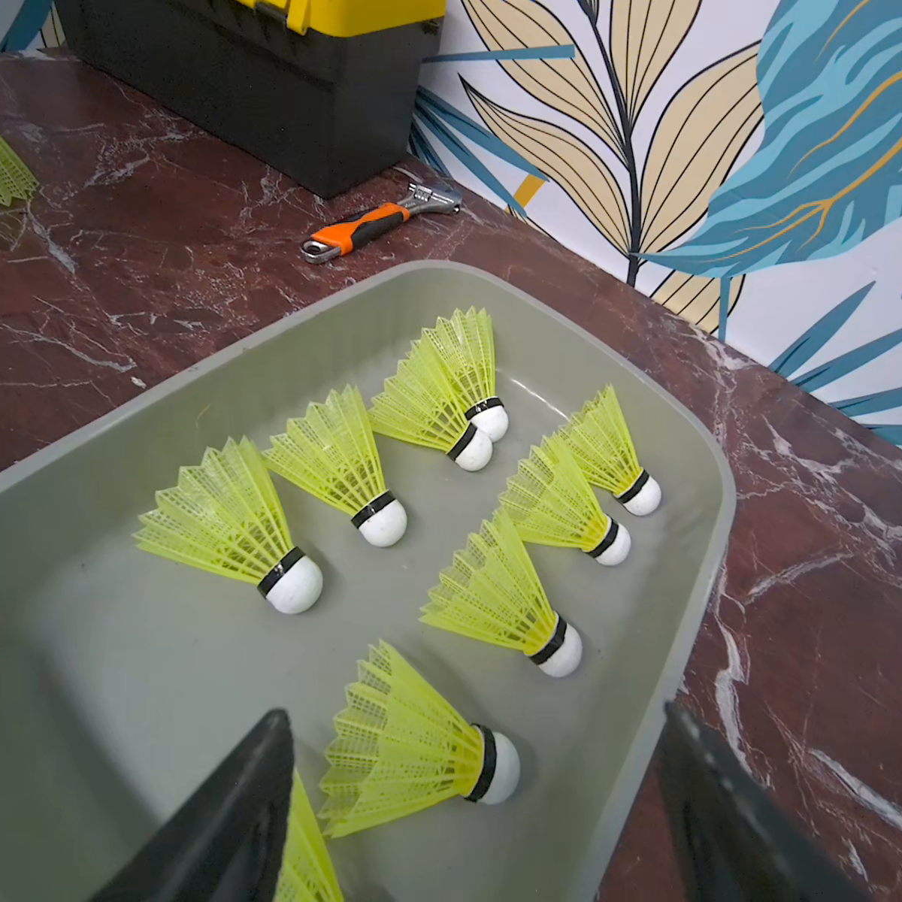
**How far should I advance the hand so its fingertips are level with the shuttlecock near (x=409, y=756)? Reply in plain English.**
Something like 58 millimeters.

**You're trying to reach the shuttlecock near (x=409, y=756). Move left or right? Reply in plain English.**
Left, that's it.

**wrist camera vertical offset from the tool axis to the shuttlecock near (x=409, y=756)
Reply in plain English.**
Approximately 93 millimeters down.

